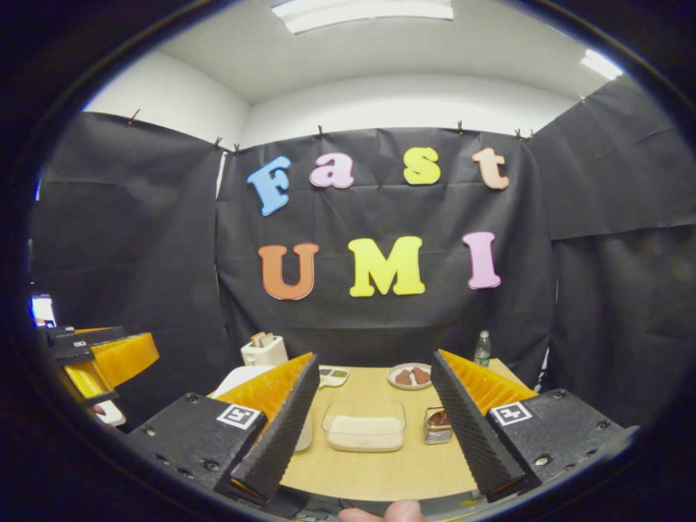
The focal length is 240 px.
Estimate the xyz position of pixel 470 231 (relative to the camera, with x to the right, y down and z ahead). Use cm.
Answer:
(61.0, -17.1, 102.7)

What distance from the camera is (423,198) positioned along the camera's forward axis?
3.571ft

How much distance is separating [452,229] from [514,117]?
1267mm

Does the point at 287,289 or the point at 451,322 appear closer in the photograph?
the point at 451,322

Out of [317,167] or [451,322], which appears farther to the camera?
[317,167]

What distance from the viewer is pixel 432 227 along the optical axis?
107.6cm

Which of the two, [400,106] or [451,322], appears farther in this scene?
[400,106]

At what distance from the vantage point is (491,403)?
0.220 feet

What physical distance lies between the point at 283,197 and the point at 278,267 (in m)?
0.421

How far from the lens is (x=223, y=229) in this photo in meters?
1.119

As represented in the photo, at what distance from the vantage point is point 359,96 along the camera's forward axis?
1357 millimetres

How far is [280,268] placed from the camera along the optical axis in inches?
45.35

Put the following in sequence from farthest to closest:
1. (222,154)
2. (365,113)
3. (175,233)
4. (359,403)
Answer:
(365,113), (222,154), (175,233), (359,403)

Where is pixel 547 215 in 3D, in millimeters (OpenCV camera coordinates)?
(1120, -308, 915)

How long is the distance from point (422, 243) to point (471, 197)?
1.299 feet

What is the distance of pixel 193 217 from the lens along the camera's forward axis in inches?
40.81

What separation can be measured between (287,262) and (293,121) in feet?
4.191

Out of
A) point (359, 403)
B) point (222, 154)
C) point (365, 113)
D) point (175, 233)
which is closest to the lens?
point (359, 403)

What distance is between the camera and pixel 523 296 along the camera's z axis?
0.926 m

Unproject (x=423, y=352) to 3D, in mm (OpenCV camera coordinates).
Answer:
(360, 506, 994)

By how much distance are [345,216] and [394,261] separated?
35.4 cm

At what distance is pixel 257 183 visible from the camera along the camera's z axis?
3.862ft

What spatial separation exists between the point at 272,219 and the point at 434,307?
3.173 feet
